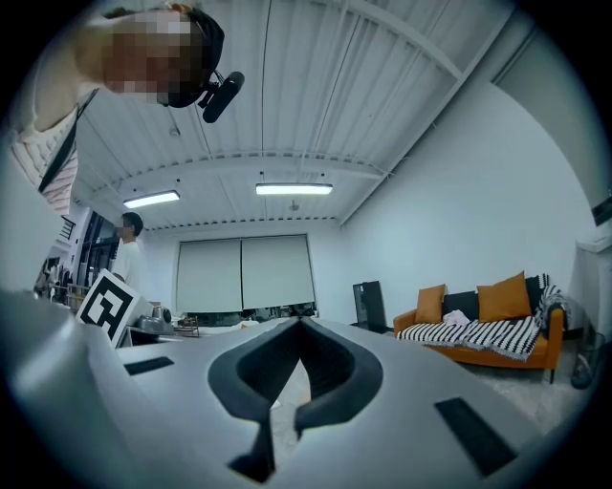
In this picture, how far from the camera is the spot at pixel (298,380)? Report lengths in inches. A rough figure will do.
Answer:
That's 51 in.
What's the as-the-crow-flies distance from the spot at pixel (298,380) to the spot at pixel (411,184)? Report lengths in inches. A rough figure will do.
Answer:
They're about 118 in apart.
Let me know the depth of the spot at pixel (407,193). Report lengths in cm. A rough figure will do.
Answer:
Looks like 184 cm.
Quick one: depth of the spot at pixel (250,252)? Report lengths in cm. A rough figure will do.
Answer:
It's about 342 cm away.
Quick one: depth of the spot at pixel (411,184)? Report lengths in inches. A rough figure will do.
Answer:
About 69 in from the camera.
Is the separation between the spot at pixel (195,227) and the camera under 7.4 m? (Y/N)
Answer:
Y.
